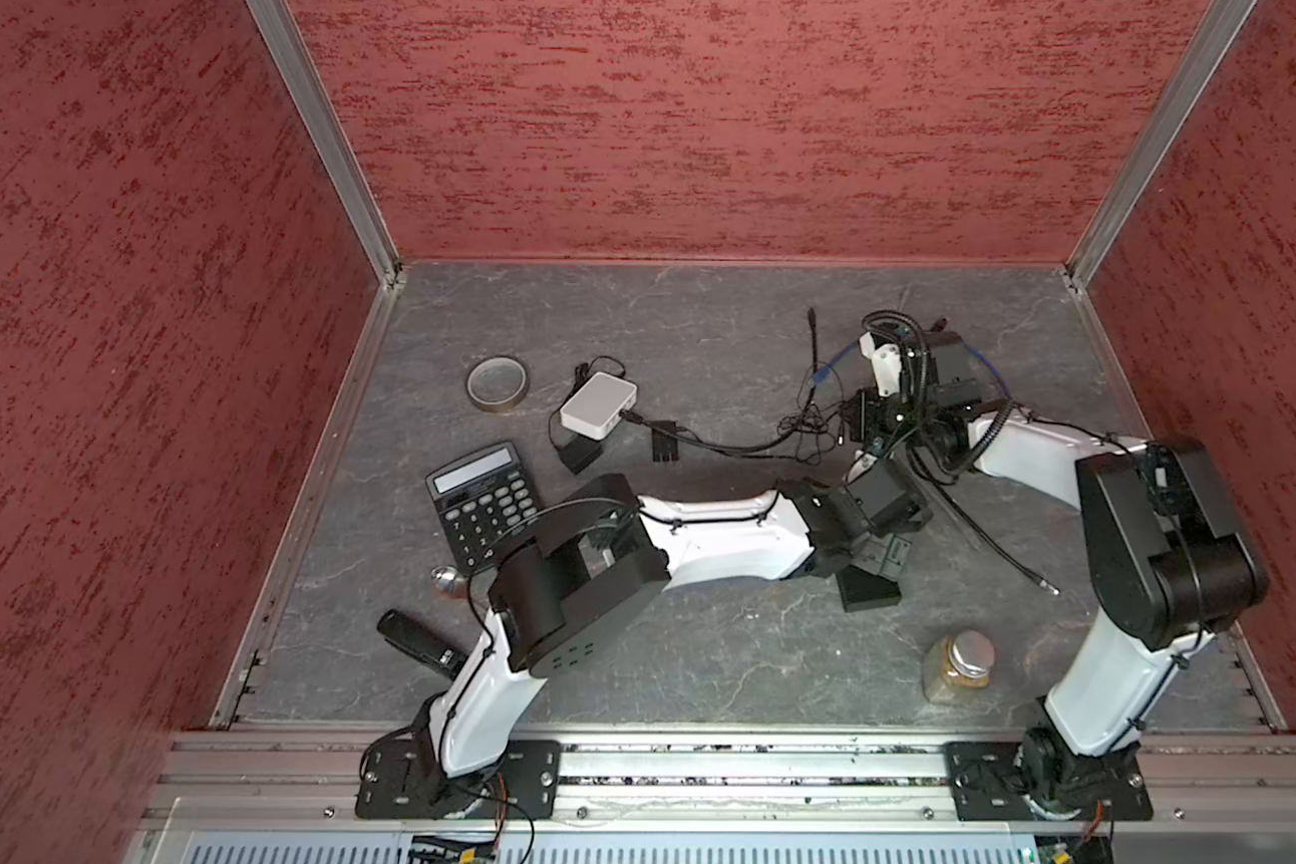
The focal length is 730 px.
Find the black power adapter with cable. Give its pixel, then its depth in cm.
(576, 453), 98.6 cm
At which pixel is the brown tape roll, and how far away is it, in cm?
(494, 383), 108.1 cm
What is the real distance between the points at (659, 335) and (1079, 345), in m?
0.66
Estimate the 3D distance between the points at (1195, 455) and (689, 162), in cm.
77.9
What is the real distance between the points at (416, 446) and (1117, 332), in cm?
110.5
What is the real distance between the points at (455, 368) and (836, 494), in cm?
64.3
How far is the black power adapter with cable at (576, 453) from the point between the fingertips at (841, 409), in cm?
36.5
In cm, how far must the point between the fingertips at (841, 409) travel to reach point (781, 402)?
11.2
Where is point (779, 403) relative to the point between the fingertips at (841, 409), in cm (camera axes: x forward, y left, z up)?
8.9, 7.4, 0.0
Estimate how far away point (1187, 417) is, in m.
1.02
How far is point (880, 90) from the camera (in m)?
1.01
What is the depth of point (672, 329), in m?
1.16
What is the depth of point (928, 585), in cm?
89.9
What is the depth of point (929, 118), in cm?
105.1
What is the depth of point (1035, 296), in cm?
120.8
